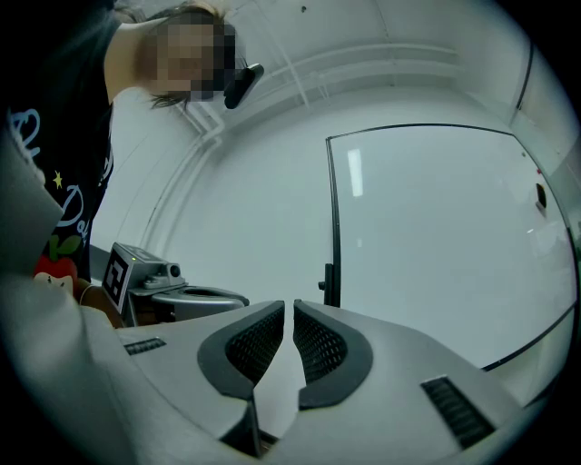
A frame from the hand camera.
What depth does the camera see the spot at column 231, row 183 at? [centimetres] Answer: Depth: 130.3cm.
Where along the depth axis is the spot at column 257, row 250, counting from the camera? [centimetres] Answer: Somewhere near 85.2cm.
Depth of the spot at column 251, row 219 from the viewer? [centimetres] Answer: Around 98.4cm.
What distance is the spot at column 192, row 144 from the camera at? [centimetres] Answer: That's 132.0cm.
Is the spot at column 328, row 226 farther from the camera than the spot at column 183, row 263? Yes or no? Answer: No.
